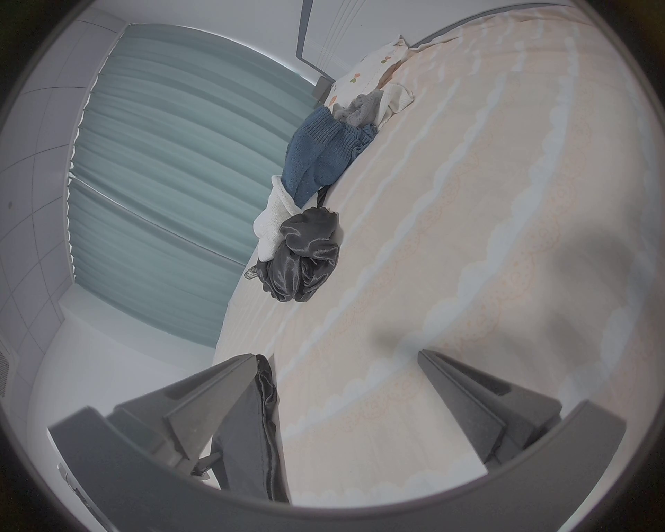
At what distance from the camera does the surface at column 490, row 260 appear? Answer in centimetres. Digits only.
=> 8.0
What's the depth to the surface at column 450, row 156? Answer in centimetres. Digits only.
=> 12.9
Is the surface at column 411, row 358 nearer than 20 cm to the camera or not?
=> yep
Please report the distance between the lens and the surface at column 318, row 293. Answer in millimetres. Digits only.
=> 226
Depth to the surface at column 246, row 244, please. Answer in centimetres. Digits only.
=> 161.6
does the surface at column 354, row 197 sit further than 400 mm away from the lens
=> nope
